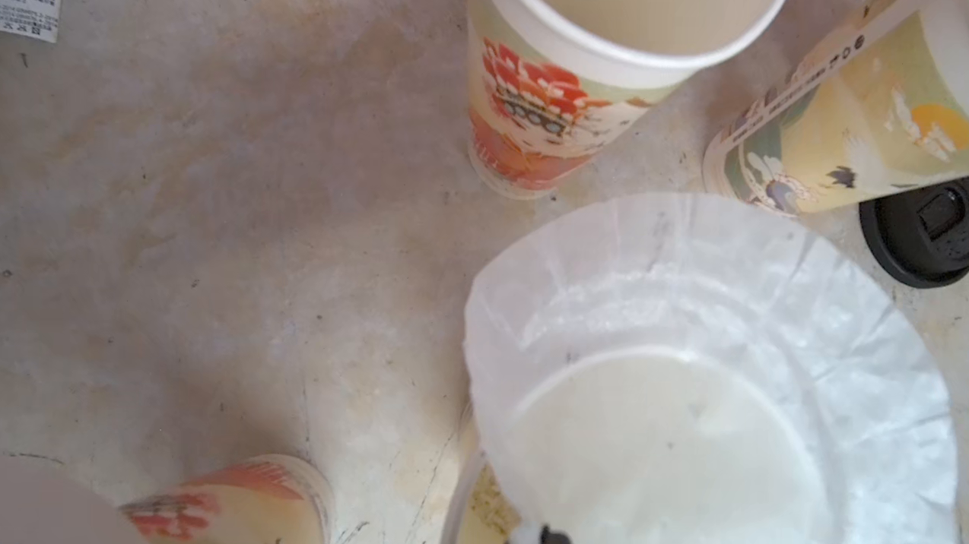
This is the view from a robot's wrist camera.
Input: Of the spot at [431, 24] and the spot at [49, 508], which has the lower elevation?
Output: the spot at [431, 24]
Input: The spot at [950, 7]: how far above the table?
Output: approx. 6.4 inches
